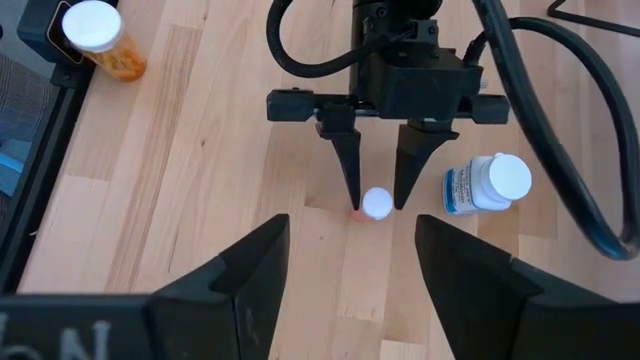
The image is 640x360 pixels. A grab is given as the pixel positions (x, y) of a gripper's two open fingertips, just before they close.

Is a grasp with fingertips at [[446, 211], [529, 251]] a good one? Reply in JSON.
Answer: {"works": false, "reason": "misses"}

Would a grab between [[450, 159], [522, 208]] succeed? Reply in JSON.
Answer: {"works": true}

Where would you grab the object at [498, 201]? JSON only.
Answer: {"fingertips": [[471, 147], [501, 223]]}

